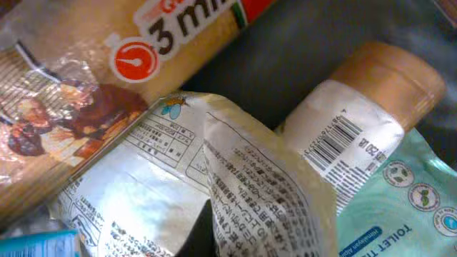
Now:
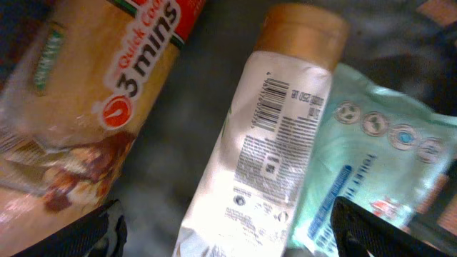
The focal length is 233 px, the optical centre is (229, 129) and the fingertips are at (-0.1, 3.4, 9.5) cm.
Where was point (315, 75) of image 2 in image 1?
[391, 132]
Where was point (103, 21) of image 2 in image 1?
out of view
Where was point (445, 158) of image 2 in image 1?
out of view
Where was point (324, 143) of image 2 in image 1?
[361, 195]
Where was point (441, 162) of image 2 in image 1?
out of view
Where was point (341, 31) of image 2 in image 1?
[436, 94]
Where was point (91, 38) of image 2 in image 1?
out of view
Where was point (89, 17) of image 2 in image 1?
out of view
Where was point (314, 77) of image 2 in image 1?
[389, 134]
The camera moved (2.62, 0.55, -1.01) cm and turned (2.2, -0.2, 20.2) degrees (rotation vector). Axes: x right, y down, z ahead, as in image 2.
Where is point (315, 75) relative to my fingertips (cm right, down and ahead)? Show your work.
In image 1: (391, 132)
Lens distortion: small
Without the rotation = (391, 132) rotated by (-2.2, 0.2, -20.2) degrees = (384, 85)
Disparity in x = 384 - 315 = 69 px
Pixels from centre = 384 - 229 = 155 px
Depth = (focal length * move right - pixels from centre * move ahead) / disparity = (233 * 2.62 - 155 * (-1.01)) / 69 = (610.46 - (-156.55)) / 69 = 767.01 / 69 = 11.1 cm
Right of the camera = (x - centre x) * depth / focal length = (315 - 229) * 11.1 / 233 = 4.1 cm
Down from the camera = (y - centre y) * depth / focal length = (75 - 129) * 11.1 / 233 = -2.6 cm
Offset = (right, down, depth) - fingertips = (4.1, -2.6, 11.1) - (-0.1, 3.4, 9.5) = (4.2, -6.0, 1.6) cm
Between the fingers? no
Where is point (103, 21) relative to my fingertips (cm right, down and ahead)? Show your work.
In image 1: out of view, so can't triangulate
Depth by eye: about 10.2 cm
Right of the camera = (x - centre x) * depth / focal length = (103 - 229) * 10.2 / 233 = -5.5 cm
Down from the camera = (y - centre y) * depth / focal length = (21 - 129) * 10.2 / 233 = -4.7 cm
Offset = (right, down, depth) - fingertips = (-5.5, -4.7, 10.2) - (-0.1, 3.4, 9.5) = (-5.4, -8.1, 0.7) cm
Between the fingers? no
